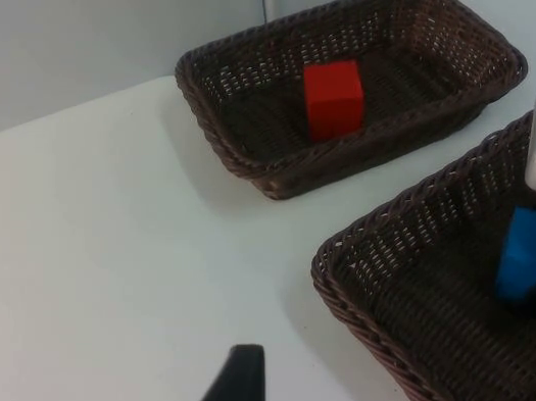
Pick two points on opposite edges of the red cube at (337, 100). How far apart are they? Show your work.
Actual size ≈ 5.0 cm
Endpoints: (307, 104), (362, 97)
Apparent size = sqrt((362 - 307)^2 + (104 - 97)^2) = 55 px
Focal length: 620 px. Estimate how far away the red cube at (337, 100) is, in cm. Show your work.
Distance from the camera = focal length * actual size / apparent size = 620 * 5.0 / 55 = 56.4 cm
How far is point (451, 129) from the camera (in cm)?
59.6
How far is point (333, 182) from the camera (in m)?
0.584
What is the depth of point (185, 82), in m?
0.584
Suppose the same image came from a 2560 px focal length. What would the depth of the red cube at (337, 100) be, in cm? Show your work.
Distance from the camera = focal length * actual size / apparent size = 2560 * 5.0 / 55 = 232.7 cm
